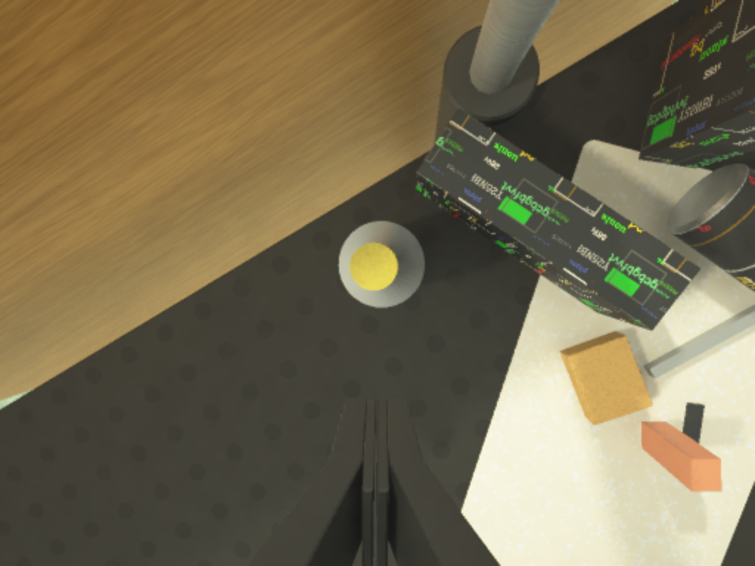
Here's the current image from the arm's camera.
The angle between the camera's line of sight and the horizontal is 83°.
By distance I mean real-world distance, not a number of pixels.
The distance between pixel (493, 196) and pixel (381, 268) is 0.121 m.
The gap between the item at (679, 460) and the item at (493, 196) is 0.119 m.
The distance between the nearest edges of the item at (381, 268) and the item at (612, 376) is 0.160 m.
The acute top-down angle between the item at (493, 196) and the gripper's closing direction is 34°.
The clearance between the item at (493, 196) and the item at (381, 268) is 0.041 m.
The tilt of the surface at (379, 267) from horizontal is 0°.
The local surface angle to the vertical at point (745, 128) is 0°.
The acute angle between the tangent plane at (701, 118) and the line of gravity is 0°.
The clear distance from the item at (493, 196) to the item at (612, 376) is 0.023 m.
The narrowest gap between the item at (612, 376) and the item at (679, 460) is 0.023 m.
